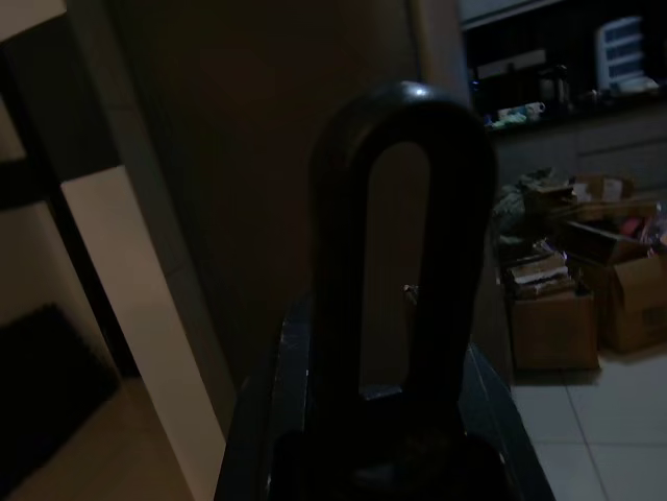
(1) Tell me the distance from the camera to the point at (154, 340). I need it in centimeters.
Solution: 84.0 centimeters
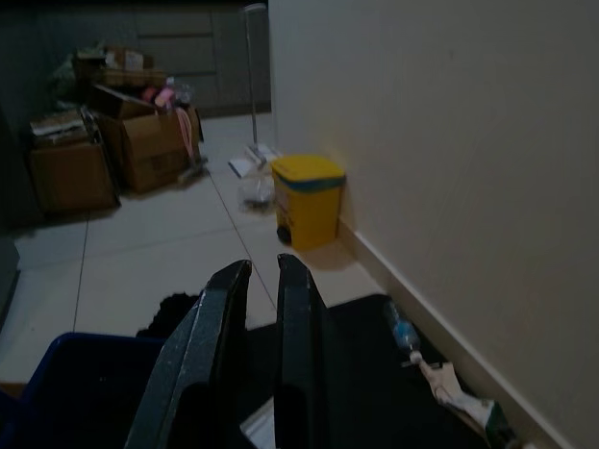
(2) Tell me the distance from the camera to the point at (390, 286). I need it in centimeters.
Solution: 123.1 centimeters
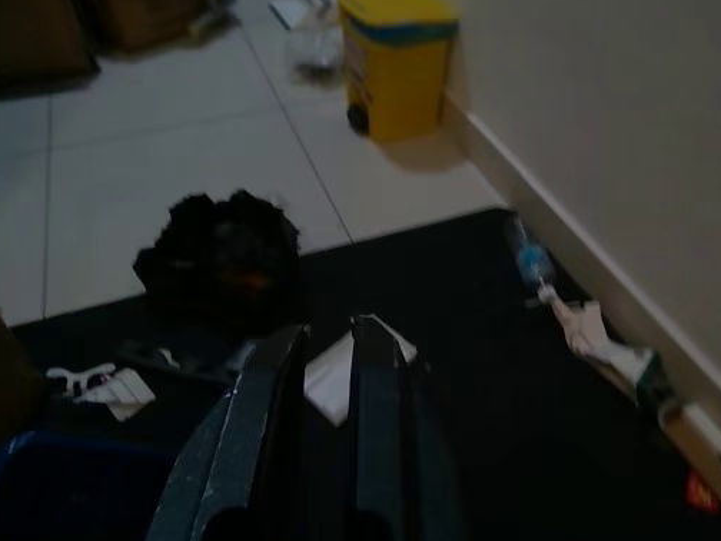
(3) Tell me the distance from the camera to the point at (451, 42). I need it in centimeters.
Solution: 131.2 centimeters
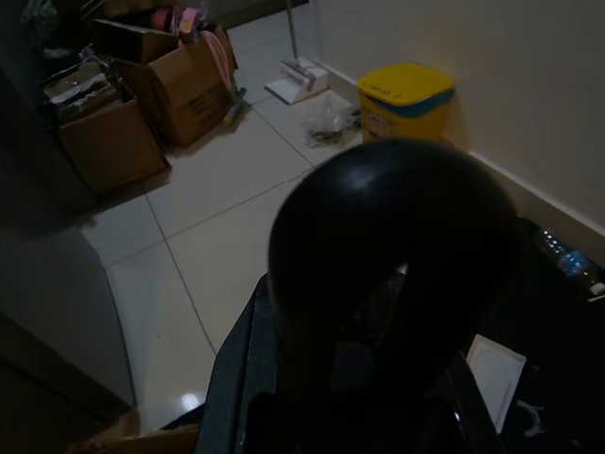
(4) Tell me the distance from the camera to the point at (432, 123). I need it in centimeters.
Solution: 116.1 centimeters
